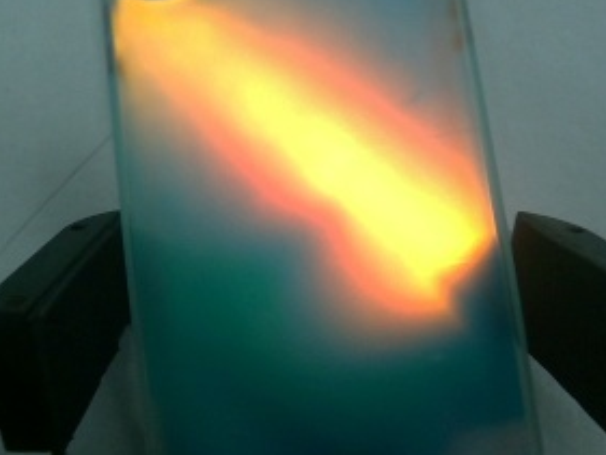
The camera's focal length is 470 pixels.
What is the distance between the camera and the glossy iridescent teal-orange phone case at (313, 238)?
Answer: About 84 millimetres
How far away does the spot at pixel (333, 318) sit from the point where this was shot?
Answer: About 83 millimetres
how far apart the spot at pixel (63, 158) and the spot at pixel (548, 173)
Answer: About 106 millimetres
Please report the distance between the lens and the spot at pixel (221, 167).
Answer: About 84 millimetres
